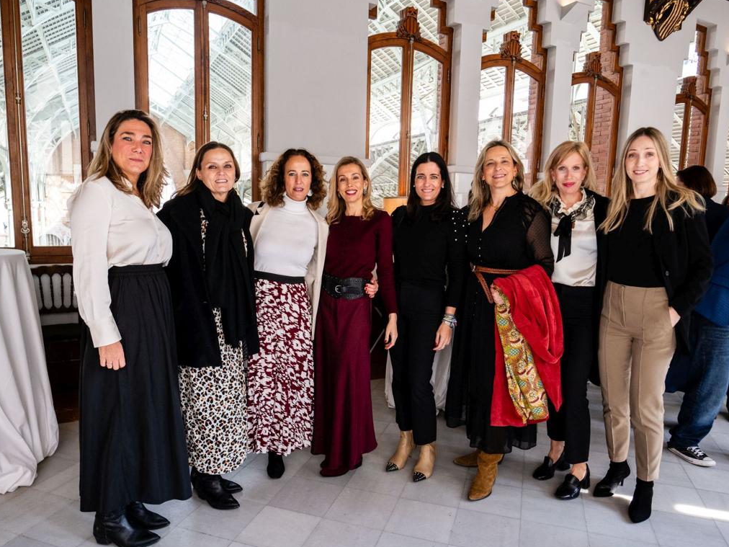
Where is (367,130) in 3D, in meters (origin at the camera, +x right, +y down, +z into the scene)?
(0.03, -1.53, 5.48)

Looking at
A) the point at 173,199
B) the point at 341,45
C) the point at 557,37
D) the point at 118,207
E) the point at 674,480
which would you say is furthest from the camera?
the point at 557,37

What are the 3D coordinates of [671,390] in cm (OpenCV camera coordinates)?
(216, 83, 360)

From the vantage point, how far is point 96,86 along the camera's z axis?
161 inches

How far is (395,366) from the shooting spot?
8.84ft

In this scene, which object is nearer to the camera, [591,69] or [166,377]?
[166,377]

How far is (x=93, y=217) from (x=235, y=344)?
0.83m

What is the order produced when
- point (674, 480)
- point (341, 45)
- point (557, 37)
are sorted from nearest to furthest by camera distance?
point (674, 480) → point (341, 45) → point (557, 37)

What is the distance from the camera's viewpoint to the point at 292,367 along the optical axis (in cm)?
258

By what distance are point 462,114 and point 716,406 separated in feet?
12.9

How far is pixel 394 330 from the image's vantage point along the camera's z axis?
2631mm

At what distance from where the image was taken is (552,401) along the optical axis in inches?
94.5

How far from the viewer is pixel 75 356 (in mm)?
3825

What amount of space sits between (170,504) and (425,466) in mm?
1285

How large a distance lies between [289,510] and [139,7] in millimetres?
4164

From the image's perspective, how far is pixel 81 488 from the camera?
2.01m

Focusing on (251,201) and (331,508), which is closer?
(331,508)

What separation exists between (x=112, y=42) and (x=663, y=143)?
13.2 feet

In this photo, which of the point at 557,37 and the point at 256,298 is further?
the point at 557,37

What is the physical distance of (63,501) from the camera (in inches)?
93.2

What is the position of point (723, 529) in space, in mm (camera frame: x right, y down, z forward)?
(1617, 1153, 2301)

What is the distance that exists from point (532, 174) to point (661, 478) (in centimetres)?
463

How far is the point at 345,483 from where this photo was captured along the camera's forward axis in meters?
2.61
